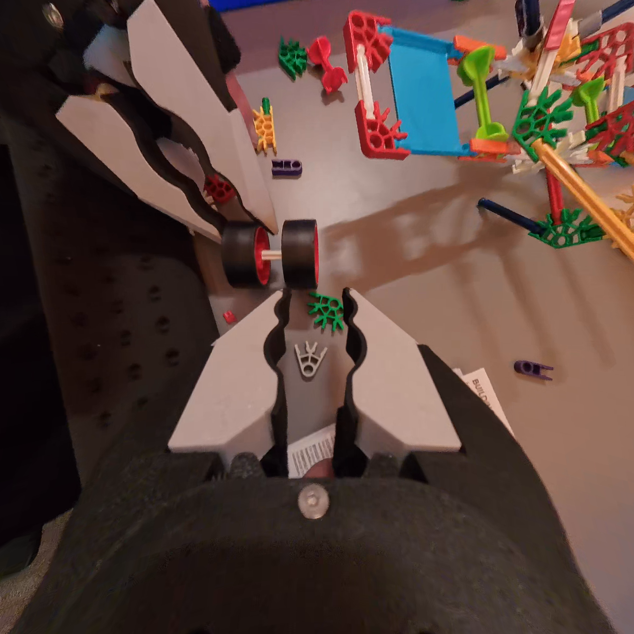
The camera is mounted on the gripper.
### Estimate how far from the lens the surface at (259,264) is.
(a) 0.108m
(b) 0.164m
b

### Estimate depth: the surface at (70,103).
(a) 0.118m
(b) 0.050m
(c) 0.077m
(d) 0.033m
a

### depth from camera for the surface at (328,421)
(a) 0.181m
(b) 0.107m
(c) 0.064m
a

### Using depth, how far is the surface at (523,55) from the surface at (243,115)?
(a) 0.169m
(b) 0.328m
a

